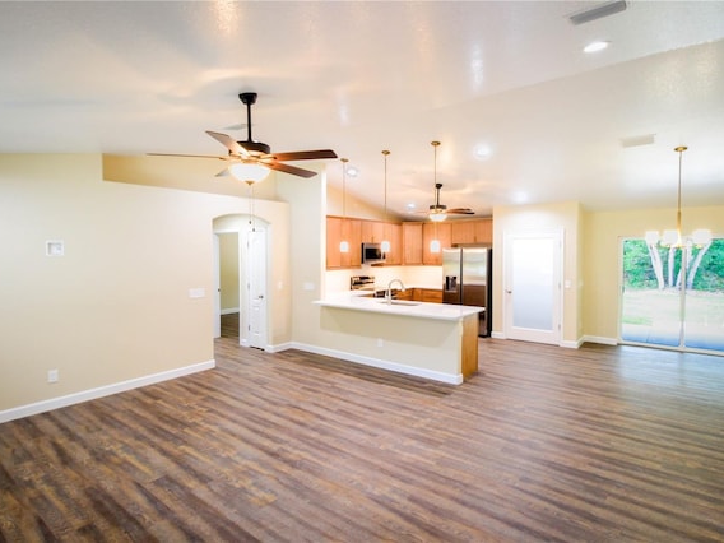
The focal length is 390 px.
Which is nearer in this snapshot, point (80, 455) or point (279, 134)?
point (80, 455)

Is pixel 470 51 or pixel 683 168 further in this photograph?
pixel 683 168

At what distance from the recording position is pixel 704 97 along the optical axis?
3.37 m

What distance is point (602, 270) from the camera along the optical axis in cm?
726

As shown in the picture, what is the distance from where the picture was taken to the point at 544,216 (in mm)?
7187

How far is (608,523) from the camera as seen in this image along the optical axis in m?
2.39

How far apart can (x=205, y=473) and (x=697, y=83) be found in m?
5.01

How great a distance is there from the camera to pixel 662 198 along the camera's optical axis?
20.3 feet

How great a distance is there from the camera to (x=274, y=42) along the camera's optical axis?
6.91 feet

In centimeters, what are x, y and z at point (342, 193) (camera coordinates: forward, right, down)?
(783, -40, -159)

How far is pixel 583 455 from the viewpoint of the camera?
3207mm

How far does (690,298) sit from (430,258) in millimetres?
4743

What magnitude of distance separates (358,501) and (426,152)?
14.0 ft

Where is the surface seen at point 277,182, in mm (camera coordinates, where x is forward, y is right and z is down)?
(6843, -1504, -1573)

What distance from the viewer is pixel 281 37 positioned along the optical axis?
2.06 meters

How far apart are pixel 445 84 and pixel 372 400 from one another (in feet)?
10.8

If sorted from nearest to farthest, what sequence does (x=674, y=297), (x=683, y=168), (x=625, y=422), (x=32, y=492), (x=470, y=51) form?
1. (x=470, y=51)
2. (x=32, y=492)
3. (x=625, y=422)
4. (x=683, y=168)
5. (x=674, y=297)

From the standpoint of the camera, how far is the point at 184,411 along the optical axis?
4.13 meters

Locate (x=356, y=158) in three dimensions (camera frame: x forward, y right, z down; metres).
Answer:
(5.84, -0.09, -1.71)

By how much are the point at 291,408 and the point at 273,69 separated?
3.29m

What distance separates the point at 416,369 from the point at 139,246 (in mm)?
3921

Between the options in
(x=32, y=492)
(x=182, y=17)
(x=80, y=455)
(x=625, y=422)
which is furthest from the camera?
(x=625, y=422)

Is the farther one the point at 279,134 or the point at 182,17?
the point at 279,134
